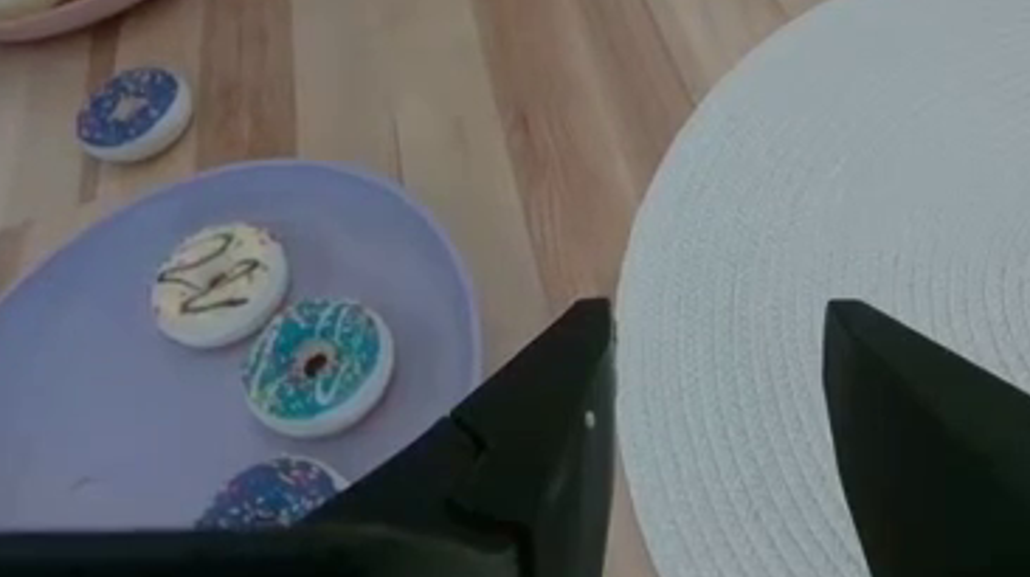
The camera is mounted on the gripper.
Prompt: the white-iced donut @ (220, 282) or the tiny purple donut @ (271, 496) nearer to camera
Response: the tiny purple donut

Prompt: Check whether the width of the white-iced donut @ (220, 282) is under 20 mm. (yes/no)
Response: no

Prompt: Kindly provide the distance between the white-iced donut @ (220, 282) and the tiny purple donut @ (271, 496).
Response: 8.6 cm

